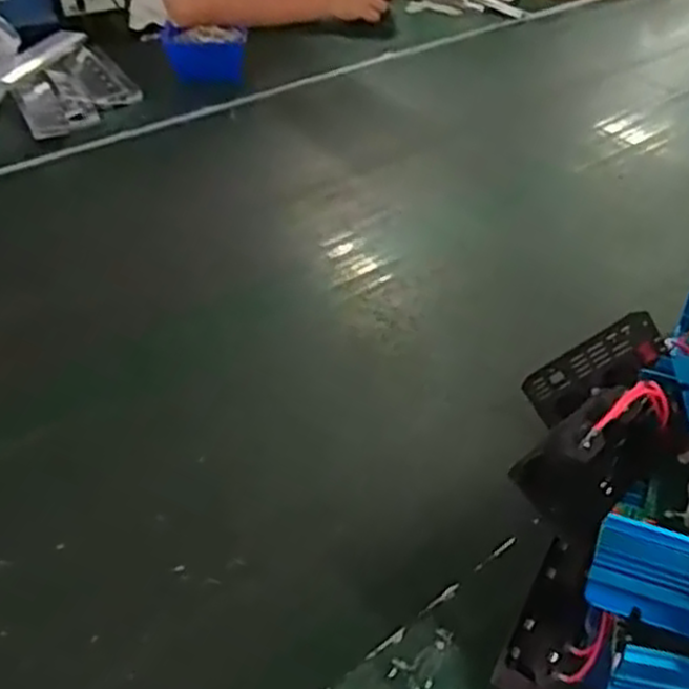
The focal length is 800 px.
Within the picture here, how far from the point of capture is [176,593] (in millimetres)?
615

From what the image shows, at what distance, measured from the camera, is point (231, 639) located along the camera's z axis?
58.2 centimetres

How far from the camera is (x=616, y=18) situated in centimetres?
156.4

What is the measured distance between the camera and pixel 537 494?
438 millimetres

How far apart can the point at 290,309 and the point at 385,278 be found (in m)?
0.121

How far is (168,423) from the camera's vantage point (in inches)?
29.32

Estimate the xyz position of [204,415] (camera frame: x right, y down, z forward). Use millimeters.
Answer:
(-123, 65, 752)

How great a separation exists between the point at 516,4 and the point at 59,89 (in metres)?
0.856

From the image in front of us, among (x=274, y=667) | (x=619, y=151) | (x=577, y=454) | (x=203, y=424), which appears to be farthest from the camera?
(x=619, y=151)

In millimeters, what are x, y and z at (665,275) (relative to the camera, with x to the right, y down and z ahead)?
(381, -81, 909)

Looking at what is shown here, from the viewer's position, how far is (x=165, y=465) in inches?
27.90

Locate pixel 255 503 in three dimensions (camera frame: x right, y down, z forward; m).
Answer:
(-0.070, 0.133, 0.682)

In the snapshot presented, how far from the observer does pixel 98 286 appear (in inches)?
34.85

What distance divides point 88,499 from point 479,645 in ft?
1.099

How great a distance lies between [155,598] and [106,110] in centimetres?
80.5

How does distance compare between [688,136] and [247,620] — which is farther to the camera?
[688,136]

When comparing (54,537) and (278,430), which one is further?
(278,430)

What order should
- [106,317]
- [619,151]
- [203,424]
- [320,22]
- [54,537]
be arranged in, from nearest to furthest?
[54,537]
[203,424]
[106,317]
[619,151]
[320,22]

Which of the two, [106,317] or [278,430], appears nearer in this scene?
[278,430]

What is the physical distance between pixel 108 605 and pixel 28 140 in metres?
0.740

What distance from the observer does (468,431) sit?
2.375 feet

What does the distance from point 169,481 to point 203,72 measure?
76.9 centimetres

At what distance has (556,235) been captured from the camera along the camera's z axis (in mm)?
979
